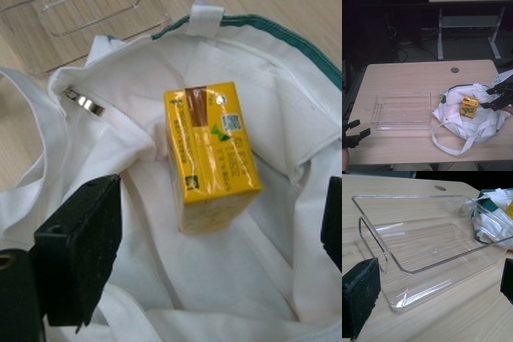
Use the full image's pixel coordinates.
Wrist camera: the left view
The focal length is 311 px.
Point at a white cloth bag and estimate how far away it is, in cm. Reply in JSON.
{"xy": [106, 143], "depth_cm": 24.3}
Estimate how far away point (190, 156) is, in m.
0.156
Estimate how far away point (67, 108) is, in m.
0.245
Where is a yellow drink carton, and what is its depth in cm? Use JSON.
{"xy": [211, 151], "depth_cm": 15.7}
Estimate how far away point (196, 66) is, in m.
0.264
